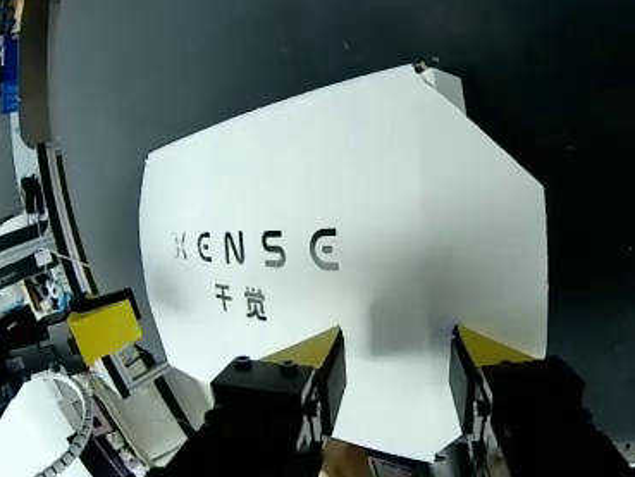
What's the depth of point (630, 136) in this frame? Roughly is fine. 0.09m
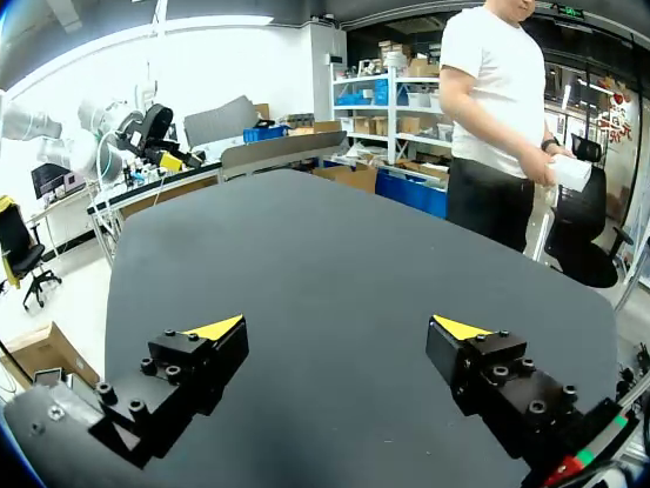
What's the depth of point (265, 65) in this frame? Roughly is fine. 2.90m
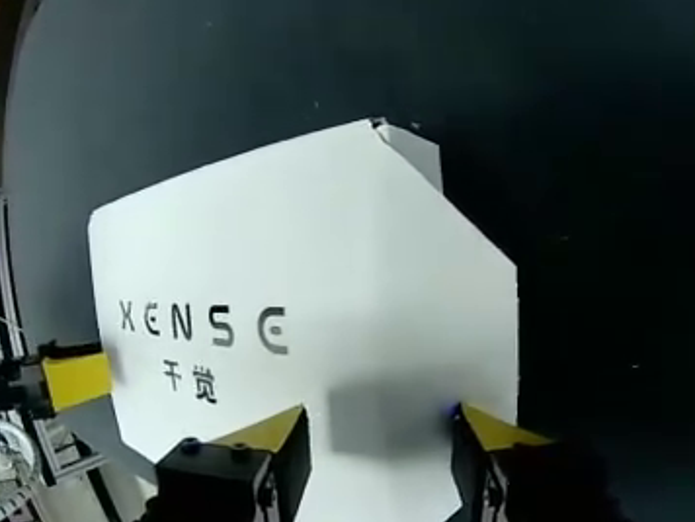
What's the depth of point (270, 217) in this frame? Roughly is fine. 0.13m
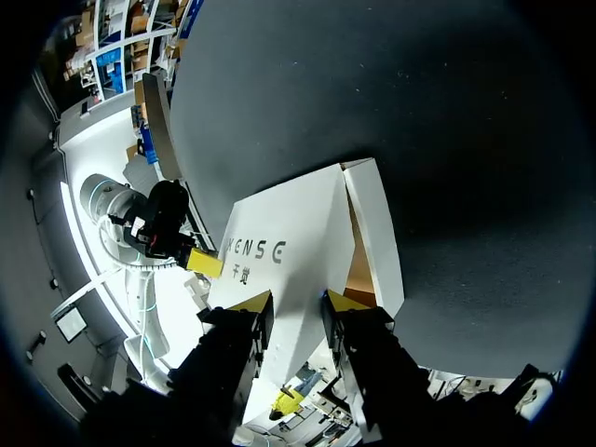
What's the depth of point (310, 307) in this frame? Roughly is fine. 0.10m
